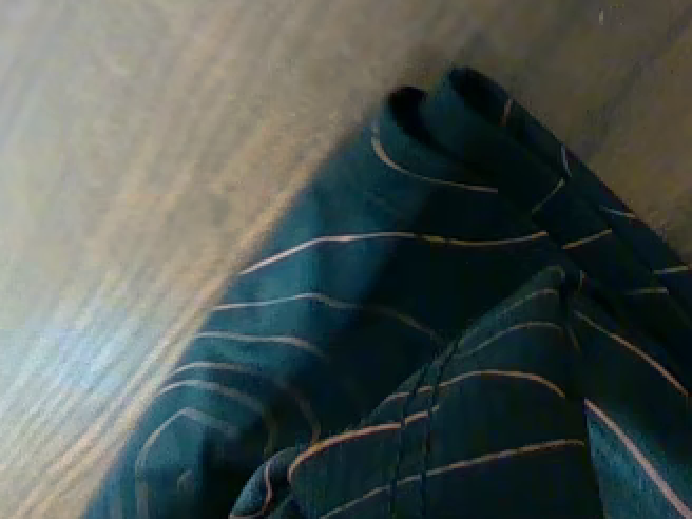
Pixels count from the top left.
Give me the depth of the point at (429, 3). It's about 15.3 cm away.
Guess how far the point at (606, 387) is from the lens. 13.2 cm.
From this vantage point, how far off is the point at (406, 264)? I'd say 15.7 cm.
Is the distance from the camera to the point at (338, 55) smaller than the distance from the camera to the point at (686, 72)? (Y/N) N
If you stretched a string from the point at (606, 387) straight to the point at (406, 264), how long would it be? I'd say 5.0 cm.
